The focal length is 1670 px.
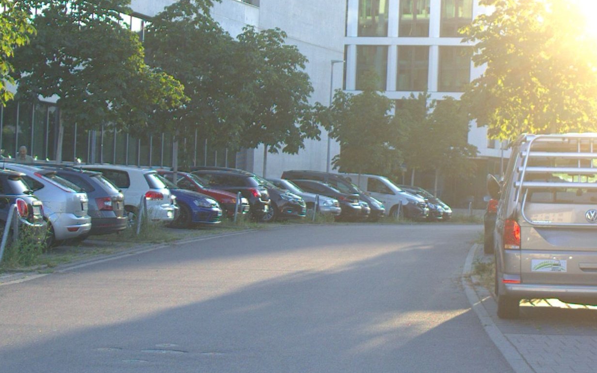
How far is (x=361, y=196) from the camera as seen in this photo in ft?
192

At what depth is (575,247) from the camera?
1682 cm

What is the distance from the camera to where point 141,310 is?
721 inches

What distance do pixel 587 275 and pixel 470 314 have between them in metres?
2.08

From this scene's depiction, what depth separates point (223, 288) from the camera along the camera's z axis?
21.8 metres

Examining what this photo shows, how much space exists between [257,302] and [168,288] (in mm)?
2489

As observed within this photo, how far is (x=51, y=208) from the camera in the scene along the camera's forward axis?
26.5 metres

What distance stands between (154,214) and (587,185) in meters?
18.0

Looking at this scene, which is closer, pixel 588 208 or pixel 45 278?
pixel 588 208

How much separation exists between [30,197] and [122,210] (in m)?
4.89

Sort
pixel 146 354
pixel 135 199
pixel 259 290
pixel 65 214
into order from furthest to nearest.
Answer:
1. pixel 135 199
2. pixel 65 214
3. pixel 259 290
4. pixel 146 354

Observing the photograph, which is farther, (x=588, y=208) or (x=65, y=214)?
(x=65, y=214)

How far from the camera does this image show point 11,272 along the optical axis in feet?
76.2

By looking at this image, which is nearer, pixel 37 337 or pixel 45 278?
pixel 37 337

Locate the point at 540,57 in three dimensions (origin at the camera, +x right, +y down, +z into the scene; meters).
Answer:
(3.31, -1.75, 22.88)

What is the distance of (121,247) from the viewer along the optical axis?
101 feet

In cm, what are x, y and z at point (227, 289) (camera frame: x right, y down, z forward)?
(-93, 134, 2169)

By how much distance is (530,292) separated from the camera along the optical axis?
16908 millimetres

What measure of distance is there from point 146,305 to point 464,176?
197 feet

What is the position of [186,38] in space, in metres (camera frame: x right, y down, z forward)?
(-2.93, -3.83, 43.43)

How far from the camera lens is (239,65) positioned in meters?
43.5

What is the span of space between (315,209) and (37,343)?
120 feet

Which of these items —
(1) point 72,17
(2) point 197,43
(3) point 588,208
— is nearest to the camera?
(3) point 588,208
